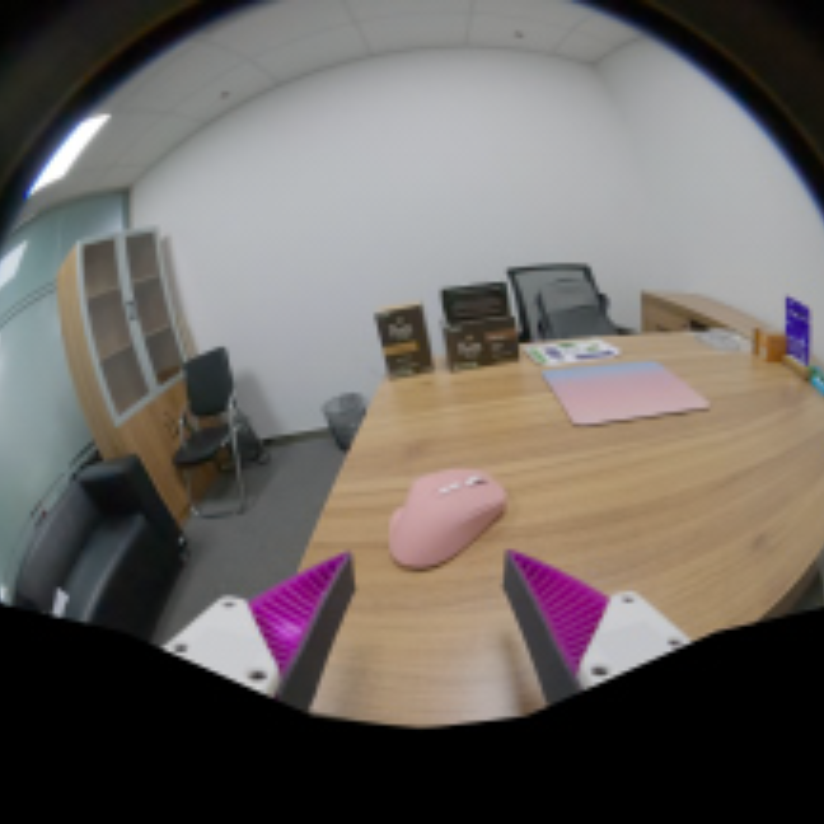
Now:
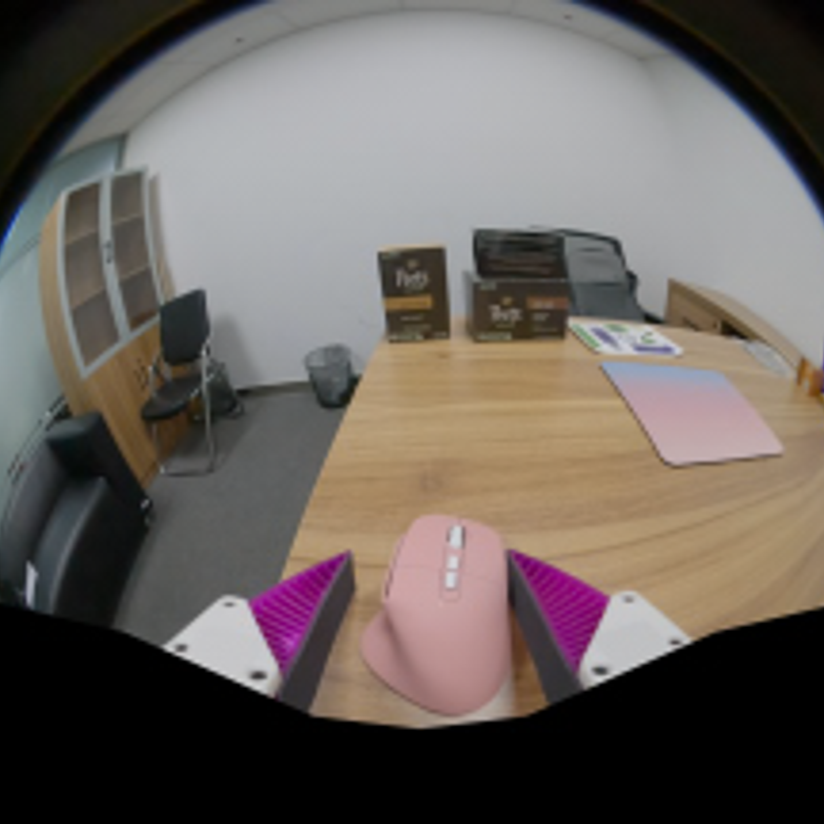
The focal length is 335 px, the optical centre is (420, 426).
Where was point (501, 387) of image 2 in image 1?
[465, 397]
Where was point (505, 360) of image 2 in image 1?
[471, 380]
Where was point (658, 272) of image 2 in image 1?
[631, 288]
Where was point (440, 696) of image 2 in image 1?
[409, 528]
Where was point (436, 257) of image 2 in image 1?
[416, 313]
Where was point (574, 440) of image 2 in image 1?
[509, 421]
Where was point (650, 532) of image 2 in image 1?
[555, 463]
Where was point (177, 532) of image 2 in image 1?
[213, 564]
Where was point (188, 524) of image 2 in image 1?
[224, 557]
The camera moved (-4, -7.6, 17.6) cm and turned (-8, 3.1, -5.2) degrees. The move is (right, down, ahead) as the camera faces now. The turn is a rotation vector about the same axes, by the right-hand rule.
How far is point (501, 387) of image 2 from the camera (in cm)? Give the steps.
Match in image 1: (465, 397)
Lens distortion: small
With the camera's turn undone = (465, 397) rotated by (8, -3.1, 5.2) degrees = (452, 353)
Disparity in x = 452 - 501 = -49 px
Pixels from centre = 452 - 420 = 32 px
Depth = (focal length * move right - pixels from centre * move ahead) / disparity = (335 * (-4) - 32 * 17.6) / (-49) = (-1340 - 563.2) / (-49) = -1903.2 / (-49) = 38.8 cm
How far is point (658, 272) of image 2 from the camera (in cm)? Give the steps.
Match in image 1: (631, 288)
Lens distortion: too large to triangulate
Depth ~ 139.1 cm
